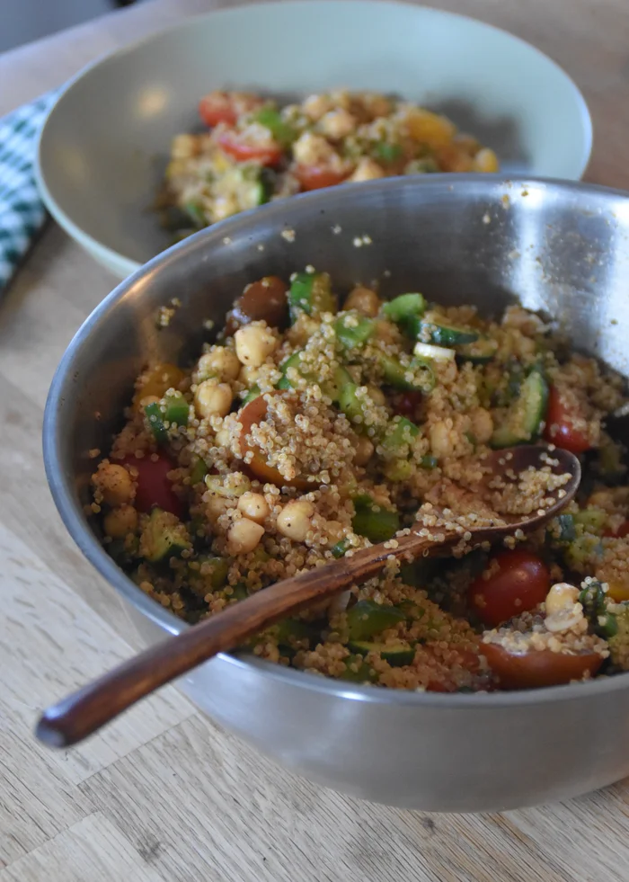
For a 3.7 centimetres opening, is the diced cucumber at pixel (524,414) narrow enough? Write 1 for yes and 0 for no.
1
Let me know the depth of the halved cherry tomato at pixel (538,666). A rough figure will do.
46 centimetres.
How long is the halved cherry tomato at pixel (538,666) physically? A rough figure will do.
4 centimetres.
